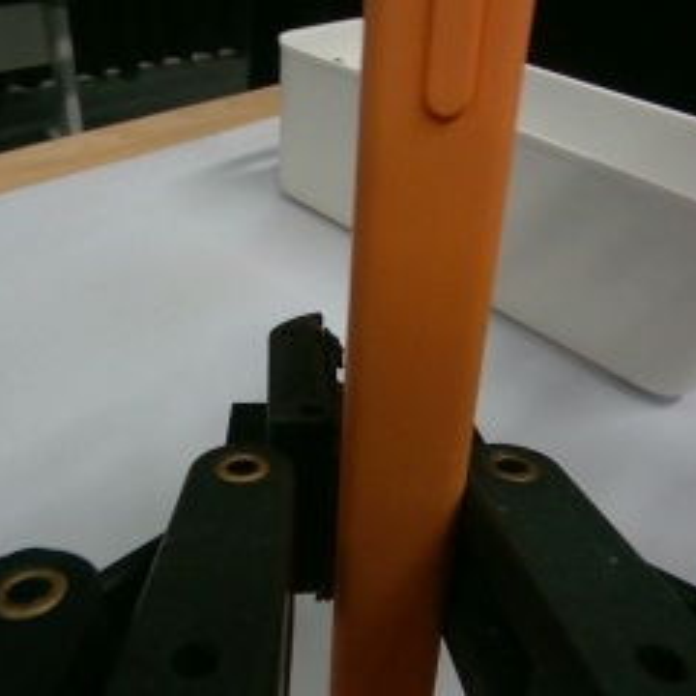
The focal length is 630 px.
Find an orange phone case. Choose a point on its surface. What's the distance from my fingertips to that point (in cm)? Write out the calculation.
Where the fingertips would meet: pixel (335, 391), depth: about 11.4 cm
Orange phone case: pixel (445, 47), depth: about 5.3 cm
Ahead = object depth - fingertip depth = 5.3 - 11.4 = -6.1 cm
Right of the fingertips: about 0.4 cm
Down from the fingertips: about -3.3 cm
Straight-line distance = sqrt(ahead^2 + right^2 + down^2) = sqrt((-6.1)^2 + 0.4^2 + (-3.3)^2) = 6.9 cm
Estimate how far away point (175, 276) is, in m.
0.335
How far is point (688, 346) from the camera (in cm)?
26.6
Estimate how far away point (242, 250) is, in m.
0.359
